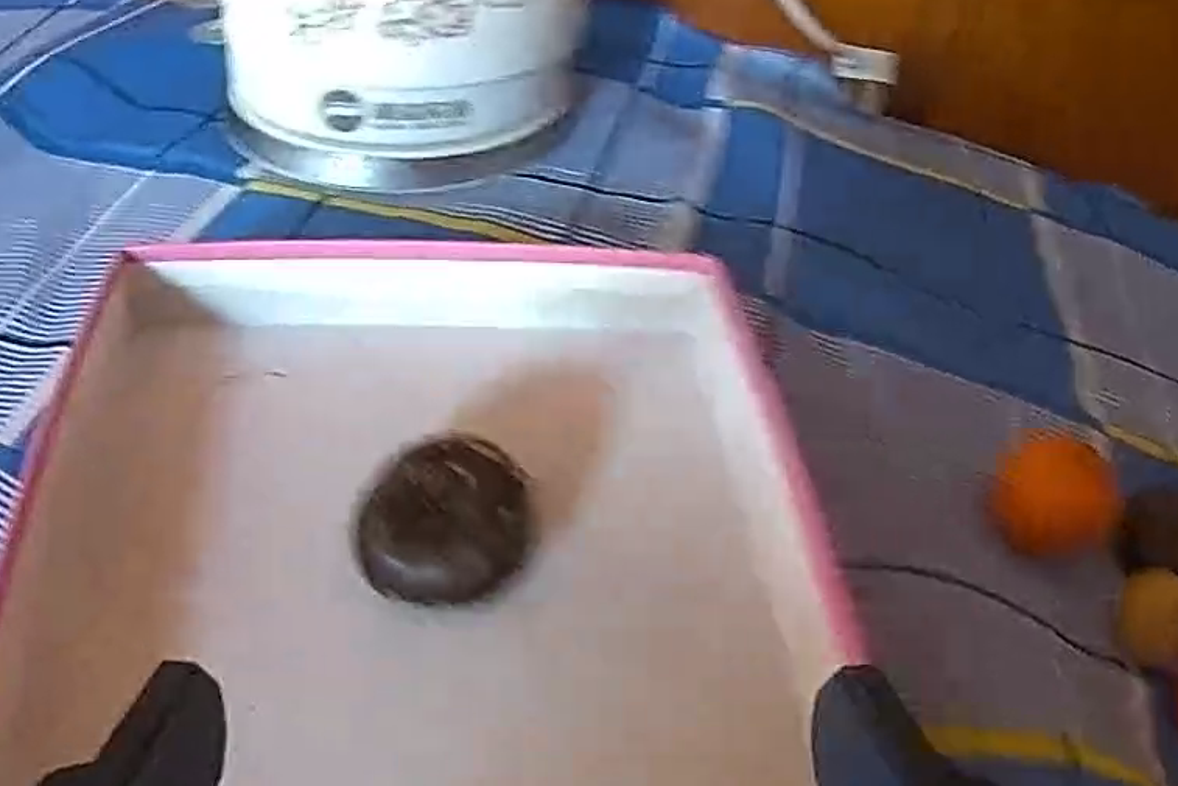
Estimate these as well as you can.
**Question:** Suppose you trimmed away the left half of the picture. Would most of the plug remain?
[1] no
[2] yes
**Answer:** [2]

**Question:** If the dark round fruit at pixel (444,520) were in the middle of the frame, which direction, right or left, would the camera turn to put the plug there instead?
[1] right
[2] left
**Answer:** [1]

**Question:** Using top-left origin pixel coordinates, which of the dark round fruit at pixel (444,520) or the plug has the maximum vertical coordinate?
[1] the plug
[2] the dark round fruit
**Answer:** [2]

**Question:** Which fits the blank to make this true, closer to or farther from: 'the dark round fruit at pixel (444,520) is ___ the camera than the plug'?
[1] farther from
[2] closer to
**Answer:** [2]

